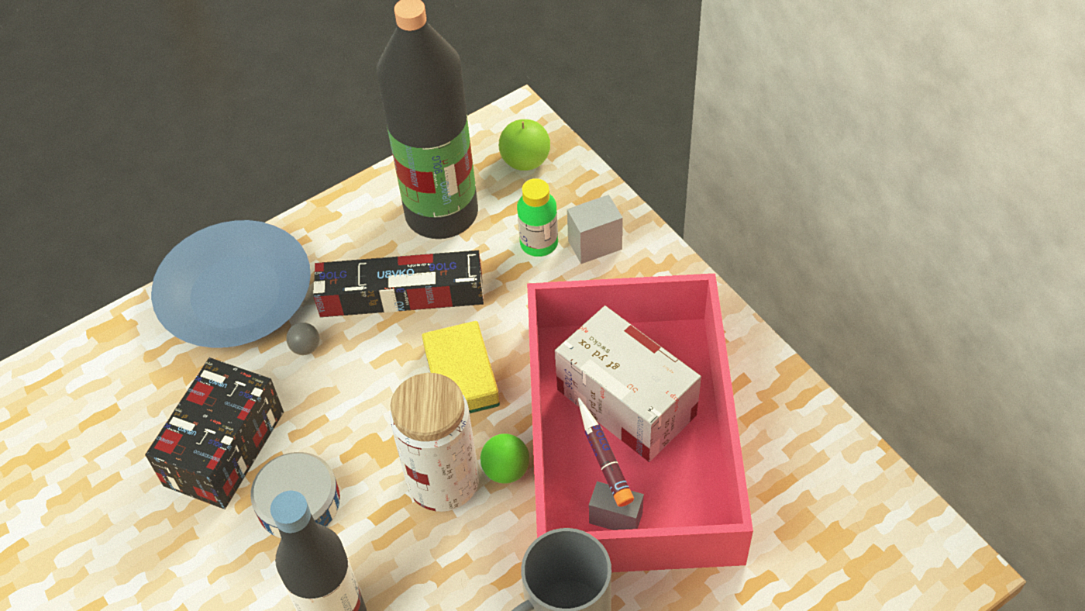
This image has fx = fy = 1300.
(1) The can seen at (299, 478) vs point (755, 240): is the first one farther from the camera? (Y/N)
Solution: N.
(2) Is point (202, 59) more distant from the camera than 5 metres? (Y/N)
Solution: N.
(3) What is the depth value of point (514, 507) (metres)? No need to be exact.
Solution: 1.3 metres.
